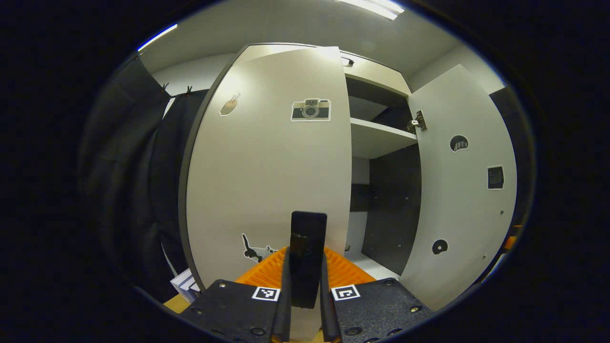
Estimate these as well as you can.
### Looking at this photo, what's the depth of the point at column 263, row 81? [inches]
8.9

### Pick the nearer of the shelves located at column 381, row 138 and the point at column 332, row 99.
point at column 332, row 99

### dist the shelves located at column 381, row 138 to the point at column 332, row 99? [inches]
7.4

